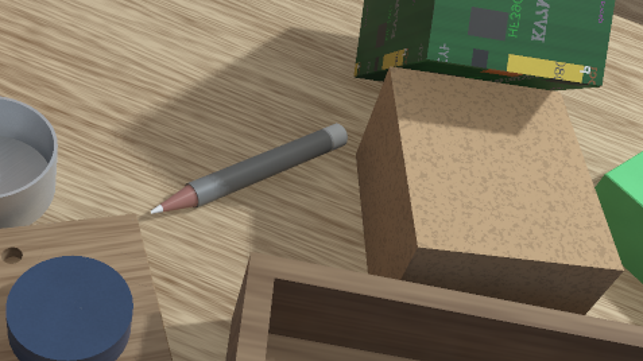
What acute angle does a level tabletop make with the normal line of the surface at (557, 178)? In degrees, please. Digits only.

90

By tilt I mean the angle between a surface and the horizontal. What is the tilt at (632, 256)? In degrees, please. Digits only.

90

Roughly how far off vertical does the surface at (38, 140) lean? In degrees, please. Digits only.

3

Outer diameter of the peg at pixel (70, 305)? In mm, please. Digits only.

39

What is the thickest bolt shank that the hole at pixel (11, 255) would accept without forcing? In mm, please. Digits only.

7

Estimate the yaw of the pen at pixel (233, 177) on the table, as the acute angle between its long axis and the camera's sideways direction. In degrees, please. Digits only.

39

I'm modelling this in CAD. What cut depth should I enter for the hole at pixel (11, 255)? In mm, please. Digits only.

6

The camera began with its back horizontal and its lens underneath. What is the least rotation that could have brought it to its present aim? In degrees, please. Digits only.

44

